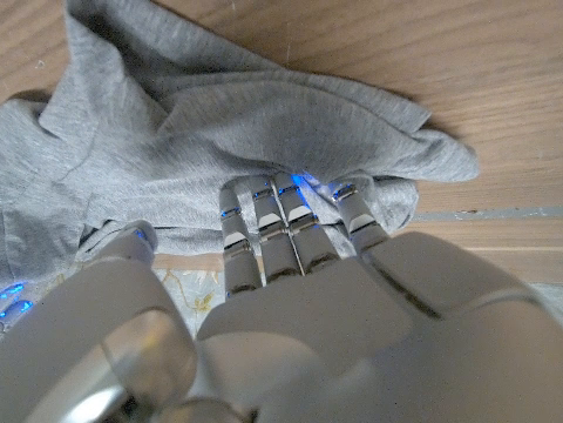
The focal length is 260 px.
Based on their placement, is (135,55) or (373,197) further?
(373,197)

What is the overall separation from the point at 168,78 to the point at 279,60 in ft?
0.166

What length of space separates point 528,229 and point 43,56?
37.7 centimetres

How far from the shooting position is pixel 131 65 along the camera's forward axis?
0.374ft

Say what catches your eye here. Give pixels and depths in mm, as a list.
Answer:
- shorts [181, 129]: 122 mm

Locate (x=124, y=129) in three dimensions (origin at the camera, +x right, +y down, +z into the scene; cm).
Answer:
(-7.8, -3.7, 12.3)

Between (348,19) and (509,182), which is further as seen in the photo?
(509,182)

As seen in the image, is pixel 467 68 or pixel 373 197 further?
pixel 373 197

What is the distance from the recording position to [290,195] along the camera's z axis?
13.5cm

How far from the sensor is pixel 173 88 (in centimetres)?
11.8

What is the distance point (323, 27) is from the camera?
10.5 centimetres

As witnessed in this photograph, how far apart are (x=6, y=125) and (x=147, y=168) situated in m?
0.088

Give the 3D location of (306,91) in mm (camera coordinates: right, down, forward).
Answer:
(10, -49, 119)

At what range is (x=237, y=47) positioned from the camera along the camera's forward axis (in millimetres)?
109

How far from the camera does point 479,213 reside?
23.9cm

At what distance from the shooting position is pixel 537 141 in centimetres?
15.8

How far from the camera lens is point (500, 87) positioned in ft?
0.419

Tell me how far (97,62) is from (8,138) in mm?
98
